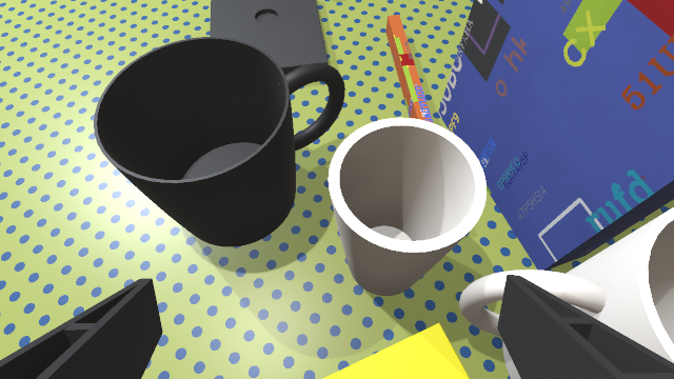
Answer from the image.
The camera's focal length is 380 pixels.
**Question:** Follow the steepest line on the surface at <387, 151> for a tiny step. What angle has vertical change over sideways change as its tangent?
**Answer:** 85 degrees

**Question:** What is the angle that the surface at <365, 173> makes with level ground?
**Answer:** 85 degrees

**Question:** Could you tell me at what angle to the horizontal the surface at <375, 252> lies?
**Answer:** 86 degrees

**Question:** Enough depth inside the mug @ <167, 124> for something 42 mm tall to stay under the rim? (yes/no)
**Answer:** yes

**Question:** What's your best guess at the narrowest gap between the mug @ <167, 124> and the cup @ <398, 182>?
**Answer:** 30 mm

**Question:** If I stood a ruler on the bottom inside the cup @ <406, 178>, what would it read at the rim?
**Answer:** 85 mm

